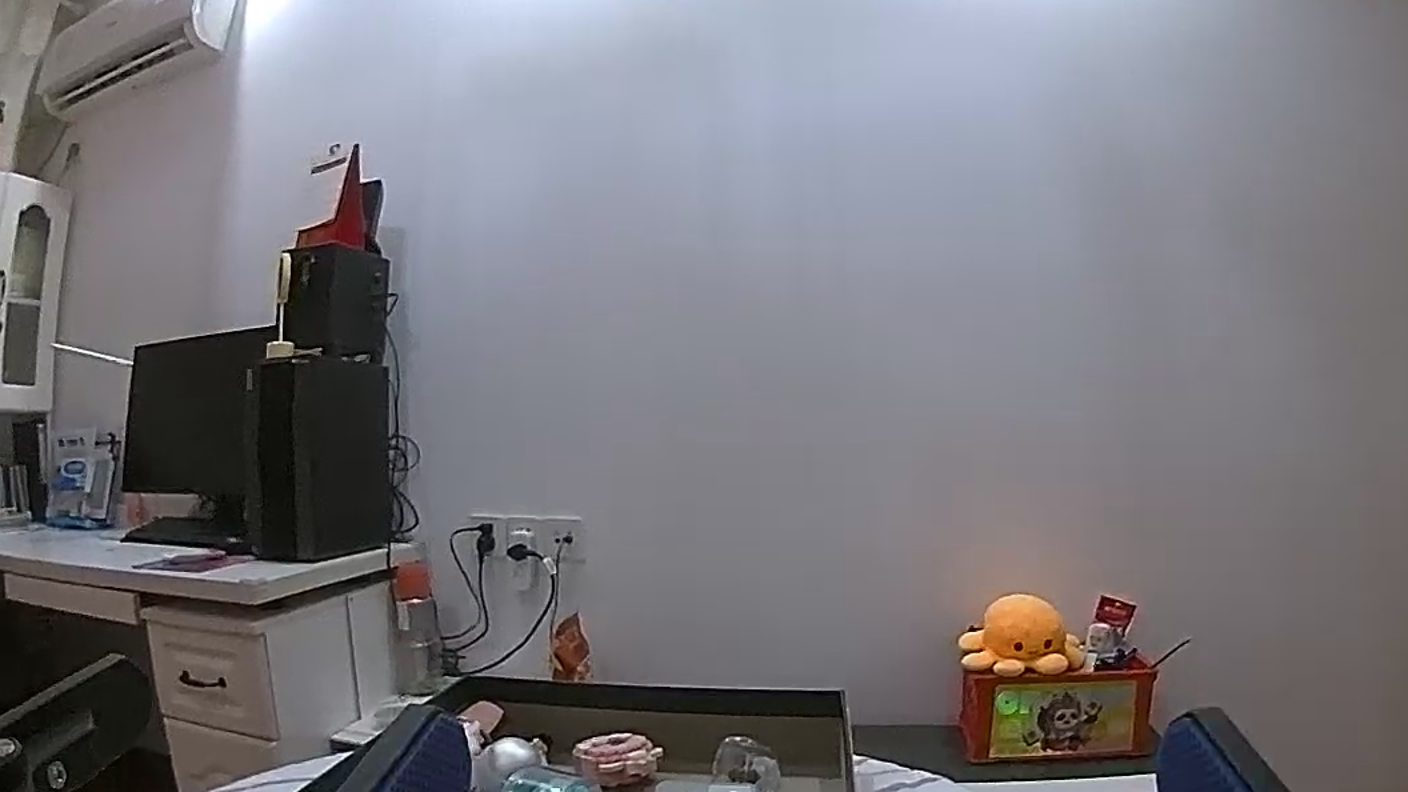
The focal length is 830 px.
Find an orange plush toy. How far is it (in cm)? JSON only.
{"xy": [1020, 636], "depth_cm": 132.9}
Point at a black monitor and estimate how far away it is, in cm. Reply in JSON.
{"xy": [183, 390], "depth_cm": 145.0}
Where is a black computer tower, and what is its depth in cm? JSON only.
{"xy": [316, 414], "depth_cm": 128.8}
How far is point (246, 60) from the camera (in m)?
1.600
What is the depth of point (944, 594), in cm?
153.8
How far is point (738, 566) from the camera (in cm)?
155.6
